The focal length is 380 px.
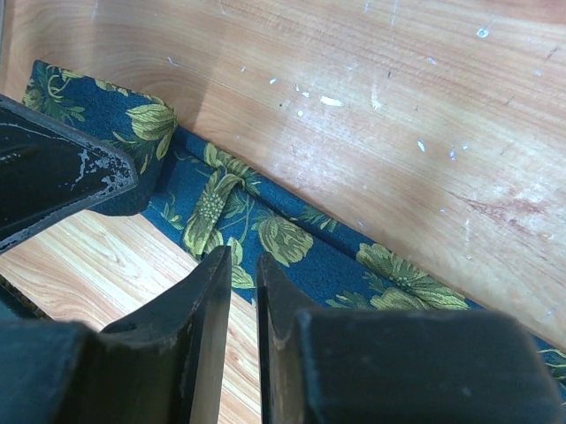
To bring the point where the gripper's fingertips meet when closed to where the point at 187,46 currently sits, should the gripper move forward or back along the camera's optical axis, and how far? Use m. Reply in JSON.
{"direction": "forward", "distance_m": 0.021}

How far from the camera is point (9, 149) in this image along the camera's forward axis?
10.1 centimetres

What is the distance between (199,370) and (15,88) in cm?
23.2

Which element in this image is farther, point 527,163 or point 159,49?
point 159,49

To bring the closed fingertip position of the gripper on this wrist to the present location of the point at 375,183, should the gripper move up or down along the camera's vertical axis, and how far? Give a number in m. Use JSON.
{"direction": "up", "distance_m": 0.028}

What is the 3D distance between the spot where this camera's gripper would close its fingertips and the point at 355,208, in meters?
0.050

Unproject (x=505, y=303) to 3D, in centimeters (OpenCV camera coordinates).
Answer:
(8.1, 3.3, 14.4)

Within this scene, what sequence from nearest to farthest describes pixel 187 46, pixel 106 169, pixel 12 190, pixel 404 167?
pixel 12 190 < pixel 106 169 < pixel 404 167 < pixel 187 46

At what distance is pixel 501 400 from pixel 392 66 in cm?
13.1

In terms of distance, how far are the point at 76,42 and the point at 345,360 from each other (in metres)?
0.225

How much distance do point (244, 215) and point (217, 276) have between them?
0.057m

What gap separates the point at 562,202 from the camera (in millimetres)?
130

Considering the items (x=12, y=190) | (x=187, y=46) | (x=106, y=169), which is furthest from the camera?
(x=187, y=46)

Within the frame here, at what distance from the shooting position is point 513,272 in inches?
5.53

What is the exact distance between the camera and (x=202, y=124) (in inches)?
6.93

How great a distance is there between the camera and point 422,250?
0.151m

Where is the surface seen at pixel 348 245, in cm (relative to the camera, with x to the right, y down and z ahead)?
(2.6, 1.3, 15.6)

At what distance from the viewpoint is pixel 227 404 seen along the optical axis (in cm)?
20.9

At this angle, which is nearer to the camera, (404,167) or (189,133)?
(404,167)

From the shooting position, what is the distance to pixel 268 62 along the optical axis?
157 millimetres

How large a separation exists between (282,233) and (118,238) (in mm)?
110

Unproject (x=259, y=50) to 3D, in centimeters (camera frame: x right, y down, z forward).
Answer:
(-1.0, -6.7, 15.7)

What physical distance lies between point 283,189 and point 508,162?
0.272ft

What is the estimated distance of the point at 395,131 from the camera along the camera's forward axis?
14.5 centimetres

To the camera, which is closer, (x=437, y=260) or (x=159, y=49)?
(x=437, y=260)

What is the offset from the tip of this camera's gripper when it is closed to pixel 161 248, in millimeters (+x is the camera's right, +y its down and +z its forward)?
(-50, 3, 55)

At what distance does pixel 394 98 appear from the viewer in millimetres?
142
